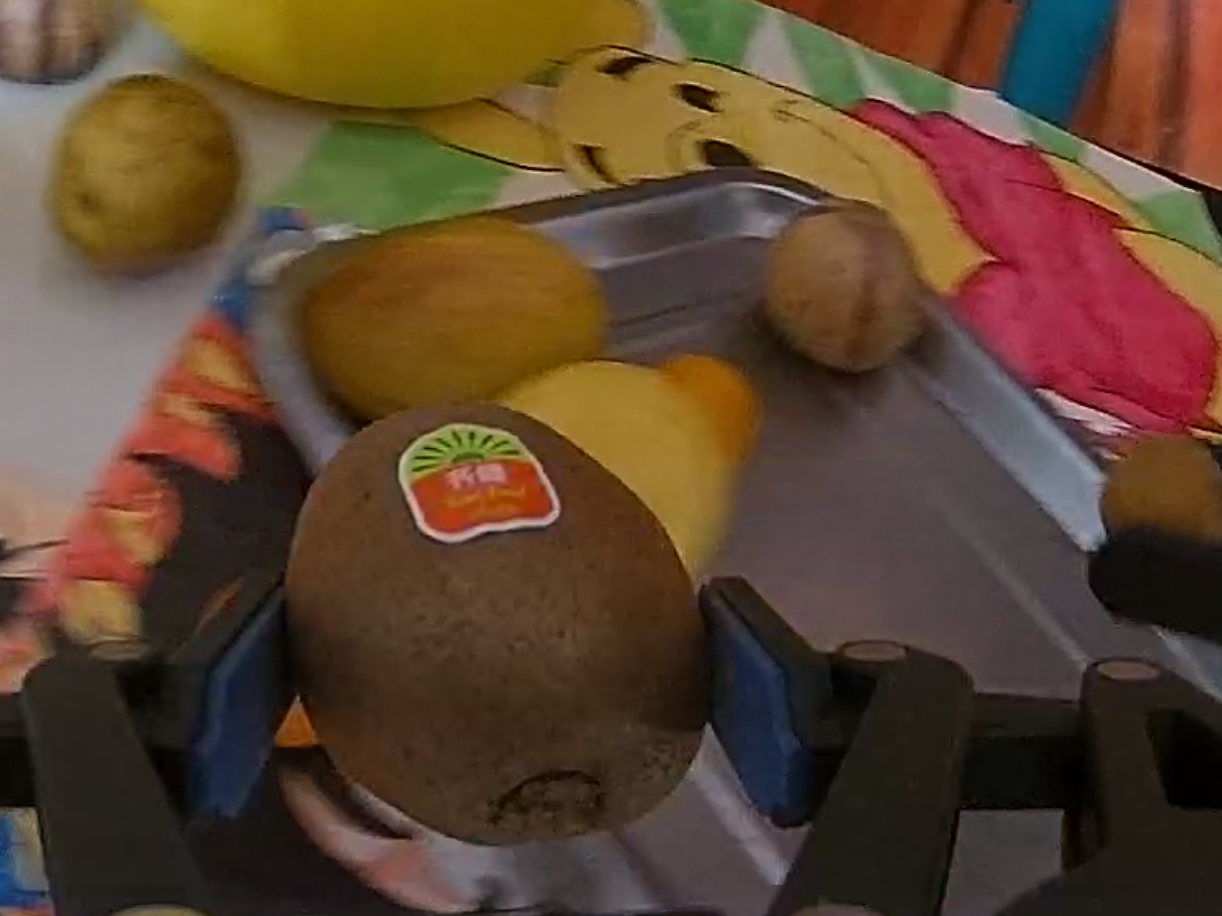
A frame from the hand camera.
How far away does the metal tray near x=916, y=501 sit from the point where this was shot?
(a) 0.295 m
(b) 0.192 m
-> (a) 0.295 m
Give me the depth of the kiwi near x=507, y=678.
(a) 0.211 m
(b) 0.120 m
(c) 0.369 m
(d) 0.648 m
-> (b) 0.120 m
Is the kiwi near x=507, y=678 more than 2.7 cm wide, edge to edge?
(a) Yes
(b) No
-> (a) Yes
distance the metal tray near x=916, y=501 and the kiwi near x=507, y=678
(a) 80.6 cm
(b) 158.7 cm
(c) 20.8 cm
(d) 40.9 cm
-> (c) 20.8 cm
